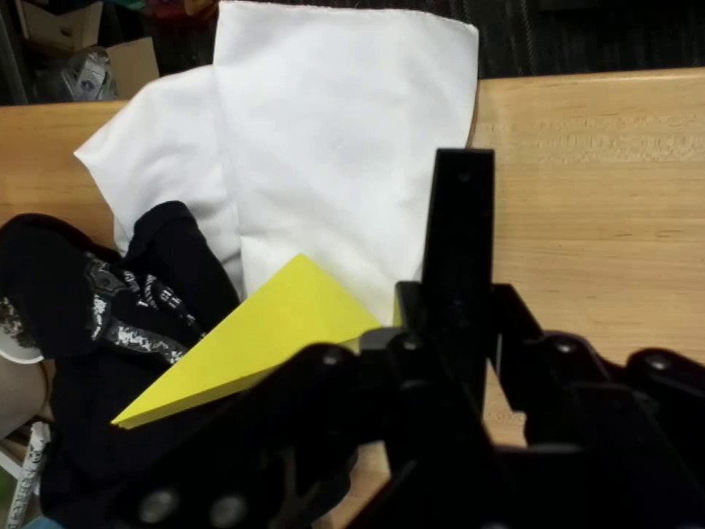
### Pixel (558, 131) is how far from the camera? Answer in a sentence.
The z-distance from the camera to pixel (558, 131) is 13.2 in.

### What is the depth value of the white cloth at (340, 147)? Answer in a sentence.
From where the picture was taken, the white cloth at (340, 147) is about 14.3 in away.

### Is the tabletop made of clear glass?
No, it looks like wood.

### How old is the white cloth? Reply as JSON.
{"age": null, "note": "can't tell from the photo"}

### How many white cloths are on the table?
Just one.

### Camera distance of the yellow wedge-shaped block at (267, 334)? Answer in a sentence.
Looking through the camera, the yellow wedge-shaped block at (267, 334) is about 13.1 in away.

